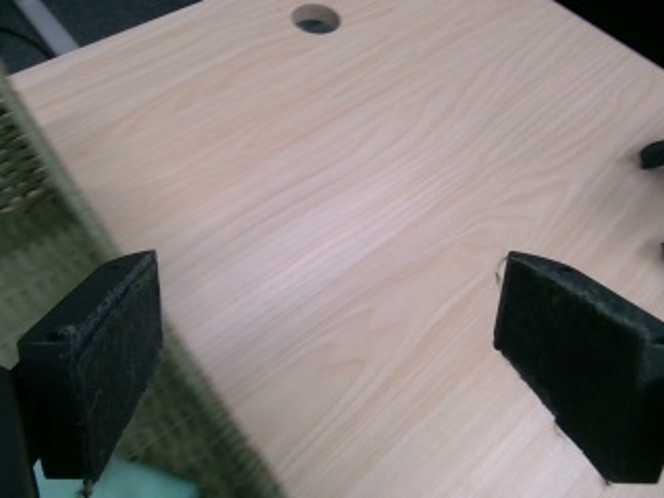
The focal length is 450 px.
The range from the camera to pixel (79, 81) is 36.5 centimeters.
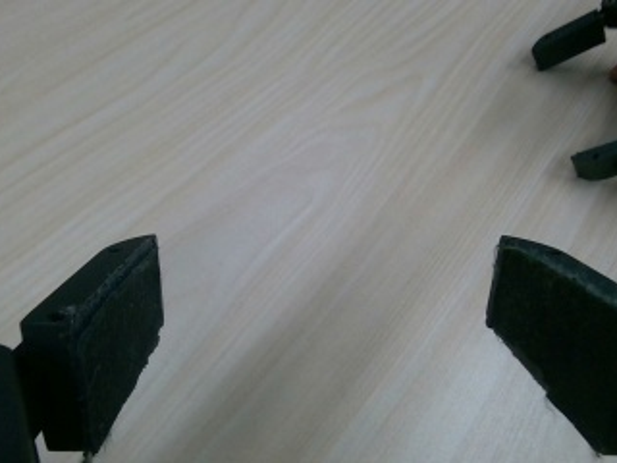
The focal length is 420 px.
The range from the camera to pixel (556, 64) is 30.6 centimeters.
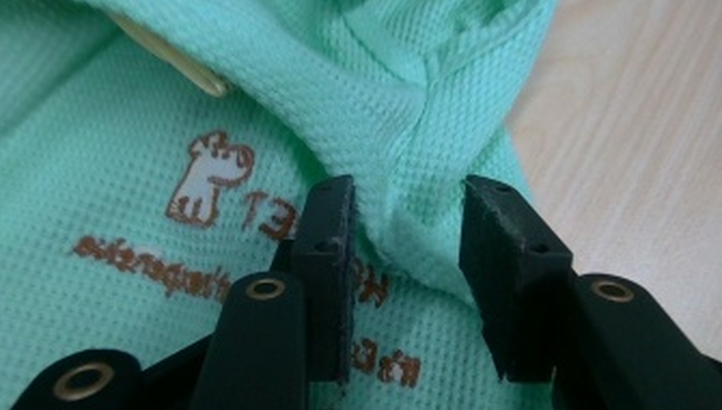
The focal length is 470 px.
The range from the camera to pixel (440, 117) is 12.4 centimeters.
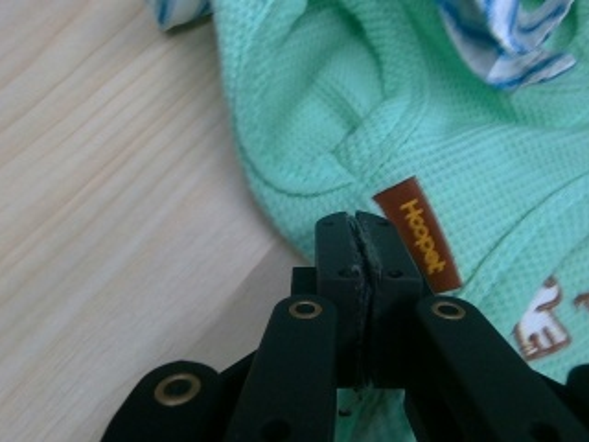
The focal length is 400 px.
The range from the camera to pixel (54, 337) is 11.0 centimeters.
